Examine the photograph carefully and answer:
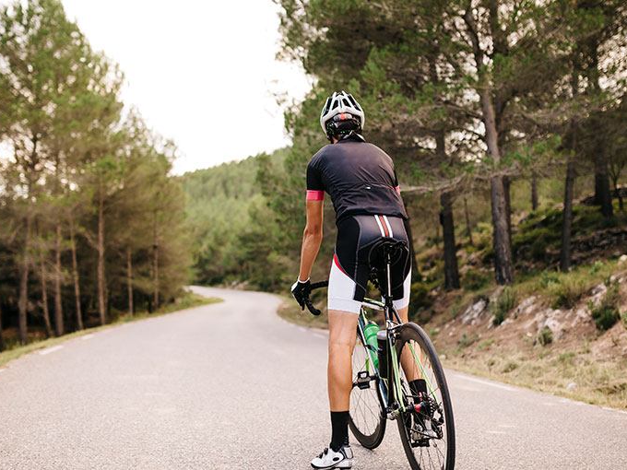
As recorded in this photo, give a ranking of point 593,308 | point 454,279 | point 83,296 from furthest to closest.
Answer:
point 83,296 → point 454,279 → point 593,308

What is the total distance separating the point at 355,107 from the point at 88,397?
12.8ft

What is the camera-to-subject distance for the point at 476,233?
92.7 feet

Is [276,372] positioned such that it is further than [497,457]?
Yes

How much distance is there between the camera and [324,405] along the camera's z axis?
14.7 ft

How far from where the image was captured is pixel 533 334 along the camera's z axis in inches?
333

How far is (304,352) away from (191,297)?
38881 mm

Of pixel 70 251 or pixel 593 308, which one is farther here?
pixel 70 251

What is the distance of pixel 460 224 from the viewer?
1295 inches

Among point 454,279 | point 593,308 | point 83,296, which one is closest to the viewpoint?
point 593,308

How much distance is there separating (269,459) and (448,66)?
10814 mm

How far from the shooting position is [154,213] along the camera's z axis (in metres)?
29.0

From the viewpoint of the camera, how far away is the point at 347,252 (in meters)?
2.55

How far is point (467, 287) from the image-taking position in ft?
47.0

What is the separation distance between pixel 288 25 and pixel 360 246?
12.5m

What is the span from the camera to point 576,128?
14.2m

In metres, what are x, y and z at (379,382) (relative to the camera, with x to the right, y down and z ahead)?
(0.38, 0.86, 2.73)

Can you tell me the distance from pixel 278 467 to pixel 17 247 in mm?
20119

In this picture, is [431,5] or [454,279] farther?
[454,279]

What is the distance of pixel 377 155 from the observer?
2.77 meters

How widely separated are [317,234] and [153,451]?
5.99 feet

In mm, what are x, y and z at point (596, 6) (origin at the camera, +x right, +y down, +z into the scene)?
(7067, -5711, 11899)

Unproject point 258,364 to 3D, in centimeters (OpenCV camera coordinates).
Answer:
(-85, 200, 721)
